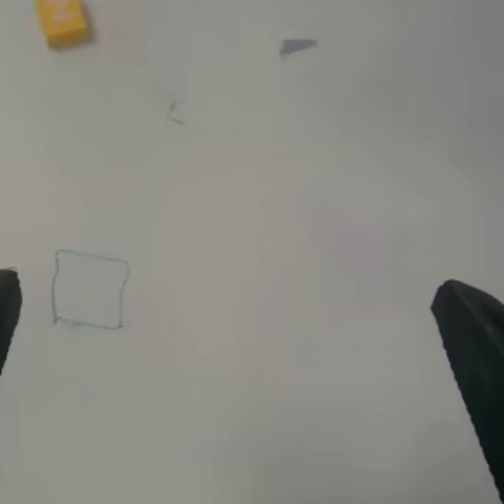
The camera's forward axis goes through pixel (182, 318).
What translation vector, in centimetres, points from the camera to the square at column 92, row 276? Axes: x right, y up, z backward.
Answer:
(-6.2, 2.9, -38.6)
